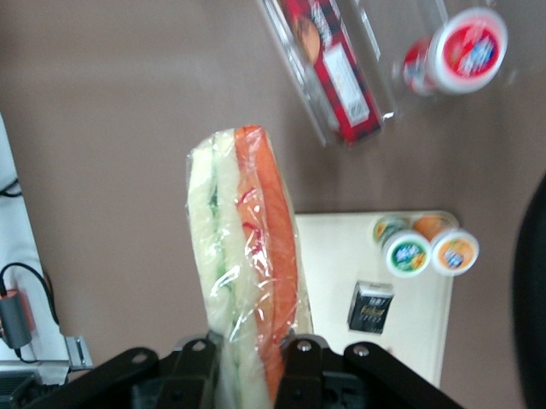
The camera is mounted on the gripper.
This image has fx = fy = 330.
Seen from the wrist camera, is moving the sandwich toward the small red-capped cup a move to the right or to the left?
Right
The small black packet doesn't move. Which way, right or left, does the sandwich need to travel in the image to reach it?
Right
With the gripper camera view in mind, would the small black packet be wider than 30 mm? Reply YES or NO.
YES
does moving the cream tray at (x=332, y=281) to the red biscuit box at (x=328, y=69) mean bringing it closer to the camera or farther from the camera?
Closer
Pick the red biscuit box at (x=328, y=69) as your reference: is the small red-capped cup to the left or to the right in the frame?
Right
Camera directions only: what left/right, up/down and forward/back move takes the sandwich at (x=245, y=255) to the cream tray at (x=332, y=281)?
99 mm to the right, then 97 mm down, then 368 mm forward
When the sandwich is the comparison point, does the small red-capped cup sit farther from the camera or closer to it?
Farther
